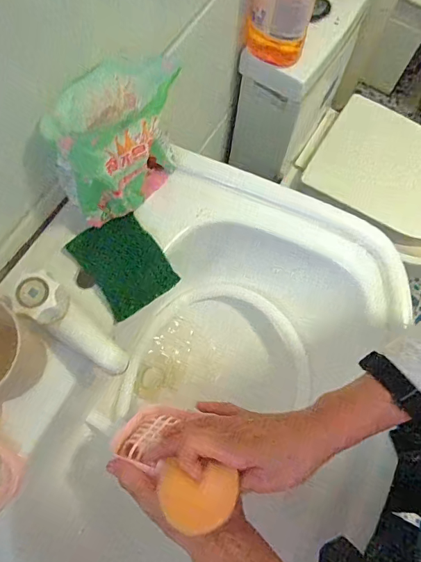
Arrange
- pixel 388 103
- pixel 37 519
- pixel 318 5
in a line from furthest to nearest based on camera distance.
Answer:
pixel 388 103, pixel 318 5, pixel 37 519

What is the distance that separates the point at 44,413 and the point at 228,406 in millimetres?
196

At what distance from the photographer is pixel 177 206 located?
0.495 m

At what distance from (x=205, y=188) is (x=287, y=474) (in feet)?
1.093

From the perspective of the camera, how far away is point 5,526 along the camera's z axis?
15.94 inches

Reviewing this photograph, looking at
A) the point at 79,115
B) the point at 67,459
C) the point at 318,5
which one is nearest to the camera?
the point at 79,115

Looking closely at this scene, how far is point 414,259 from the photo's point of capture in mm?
1034

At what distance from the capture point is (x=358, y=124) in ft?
3.557

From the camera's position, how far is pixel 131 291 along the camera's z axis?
456 millimetres

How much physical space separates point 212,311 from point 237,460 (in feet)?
0.836

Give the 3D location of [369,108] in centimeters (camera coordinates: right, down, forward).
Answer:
(41.9, -45.4, 104.8)

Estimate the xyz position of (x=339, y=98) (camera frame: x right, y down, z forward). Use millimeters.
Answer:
(579, -820, 1784)

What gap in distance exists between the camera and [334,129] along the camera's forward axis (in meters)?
1.102

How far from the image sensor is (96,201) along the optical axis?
426 millimetres

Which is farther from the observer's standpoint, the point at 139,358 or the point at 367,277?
the point at 139,358

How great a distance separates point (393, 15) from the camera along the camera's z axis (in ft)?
4.610

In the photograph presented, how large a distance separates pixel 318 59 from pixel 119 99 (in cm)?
59.5

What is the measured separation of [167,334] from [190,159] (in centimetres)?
24.3

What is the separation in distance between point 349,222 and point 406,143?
31.17 inches

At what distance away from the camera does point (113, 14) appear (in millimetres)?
736

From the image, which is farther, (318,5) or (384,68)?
(384,68)

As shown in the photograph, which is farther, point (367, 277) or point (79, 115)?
point (367, 277)

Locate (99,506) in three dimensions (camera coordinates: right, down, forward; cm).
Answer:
(-13.5, 27.5, 48.5)
